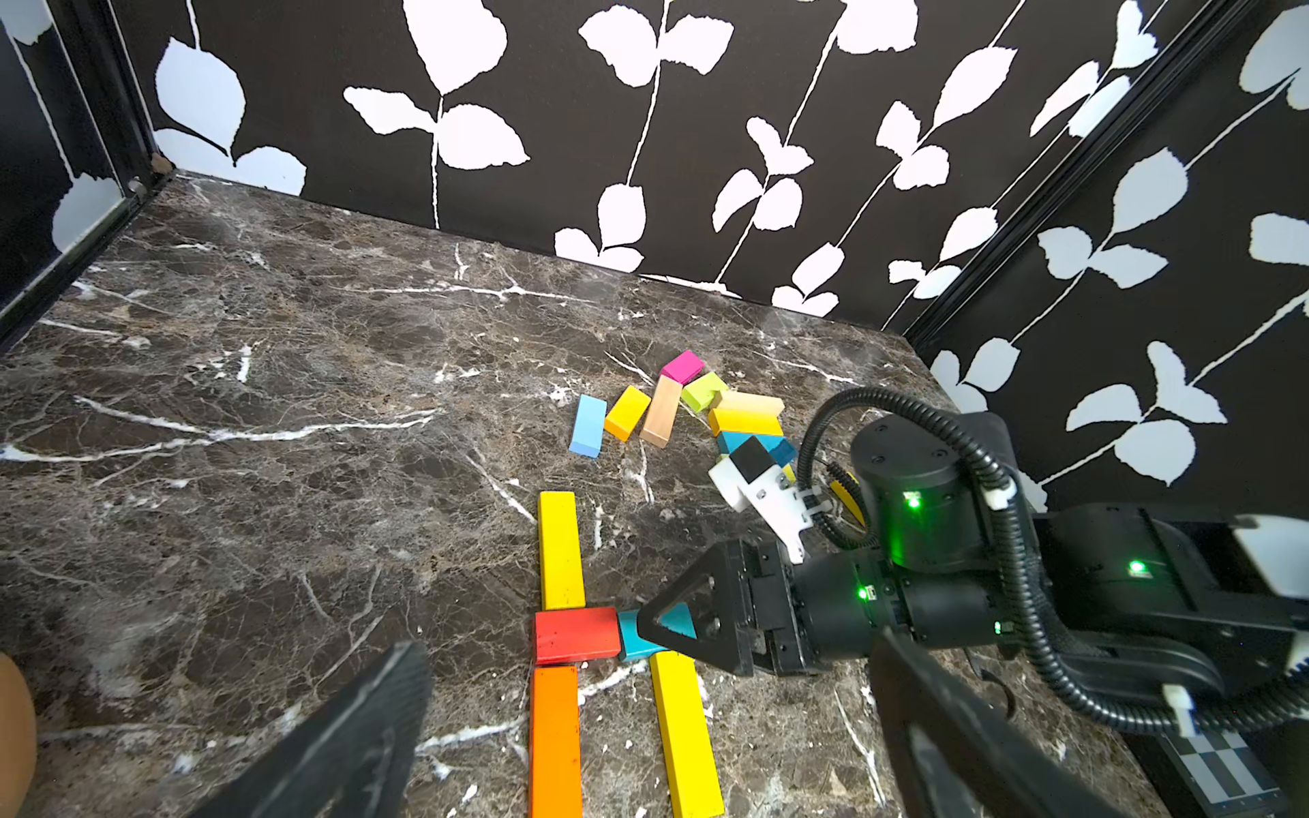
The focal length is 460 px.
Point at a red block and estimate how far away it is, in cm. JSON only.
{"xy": [577, 636], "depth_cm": 32.2}
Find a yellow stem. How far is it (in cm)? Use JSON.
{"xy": [561, 548], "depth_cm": 35.9}
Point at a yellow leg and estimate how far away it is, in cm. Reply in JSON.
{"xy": [682, 731], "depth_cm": 30.9}
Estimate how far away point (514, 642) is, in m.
0.319
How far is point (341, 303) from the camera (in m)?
0.452
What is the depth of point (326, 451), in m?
0.355
